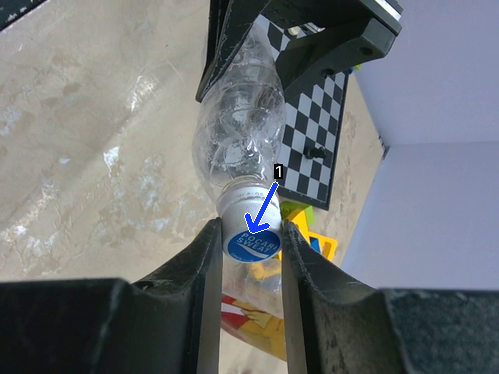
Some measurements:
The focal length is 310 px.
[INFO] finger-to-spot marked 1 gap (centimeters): 1.2
